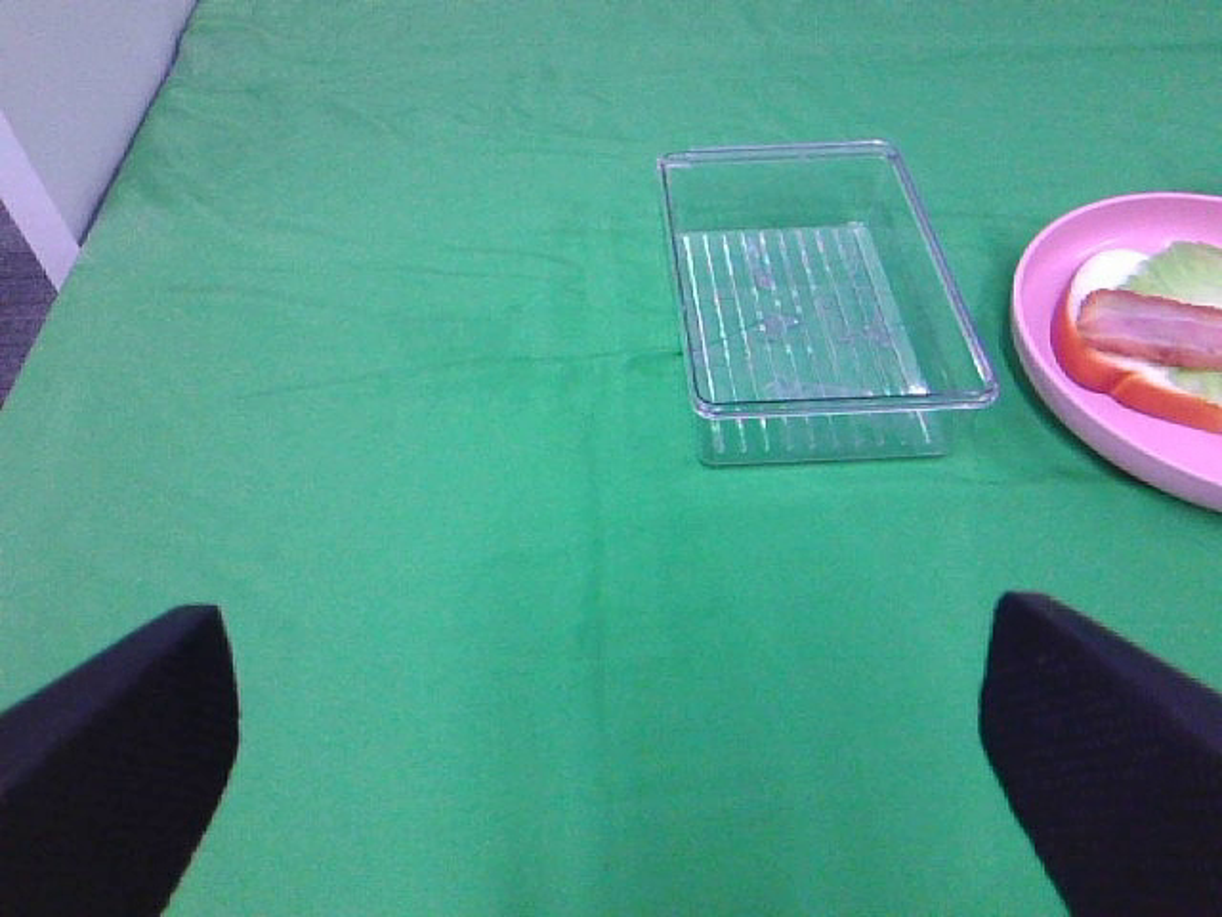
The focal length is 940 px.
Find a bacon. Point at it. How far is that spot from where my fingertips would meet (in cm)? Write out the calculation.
Where the fingertips would meet: at (606, 664), depth ≈ 12.1 cm
Bacon: at (1156, 329), depth ≈ 44.6 cm
Ahead = object depth − fingertip depth = 44.6 − 12.1 = 32.5 cm
Right of the fingertips ≈ 25.7 cm
Down from the fingertips ≈ -7.3 cm
Straight-line distance = √(ahead² + right² + down²) = √(32.5² + 25.7² + (-7.3)²) = 42.1 cm
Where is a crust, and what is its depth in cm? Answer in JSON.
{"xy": [1083, 363], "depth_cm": 46.3}
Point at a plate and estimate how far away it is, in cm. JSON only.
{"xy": [1173, 457], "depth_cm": 43.9}
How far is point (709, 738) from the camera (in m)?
0.362
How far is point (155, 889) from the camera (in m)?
0.101
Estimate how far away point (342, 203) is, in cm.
57.1
